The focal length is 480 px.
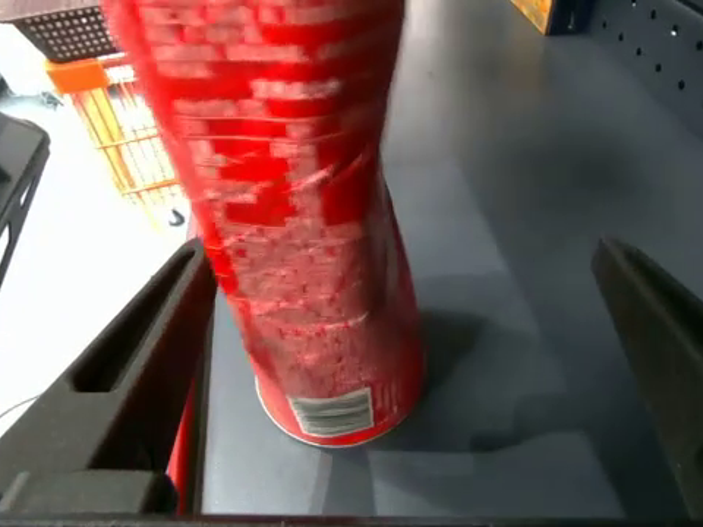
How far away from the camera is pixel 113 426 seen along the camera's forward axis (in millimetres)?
71

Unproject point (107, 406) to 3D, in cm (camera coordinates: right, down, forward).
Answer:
(-3.7, 2.2, 7.4)

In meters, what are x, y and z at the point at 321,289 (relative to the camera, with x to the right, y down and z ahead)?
(-0.007, 0.006, 0.110)

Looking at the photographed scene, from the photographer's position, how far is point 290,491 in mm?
174

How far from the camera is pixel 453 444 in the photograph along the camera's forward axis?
181 mm

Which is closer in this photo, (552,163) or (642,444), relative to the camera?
(642,444)

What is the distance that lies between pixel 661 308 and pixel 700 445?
1.02 inches

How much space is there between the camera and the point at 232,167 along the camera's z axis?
0.088m

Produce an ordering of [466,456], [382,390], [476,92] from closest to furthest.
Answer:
[382,390] → [466,456] → [476,92]

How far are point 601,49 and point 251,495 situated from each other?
1.254 ft

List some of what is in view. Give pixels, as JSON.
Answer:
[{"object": "orange cart", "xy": [117, 132]}]

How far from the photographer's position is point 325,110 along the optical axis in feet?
0.263

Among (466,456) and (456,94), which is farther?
(456,94)

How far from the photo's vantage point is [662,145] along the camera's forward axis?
0.281 m

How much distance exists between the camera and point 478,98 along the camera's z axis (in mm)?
336

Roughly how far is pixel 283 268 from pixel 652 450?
0.161m

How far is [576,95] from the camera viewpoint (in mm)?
329
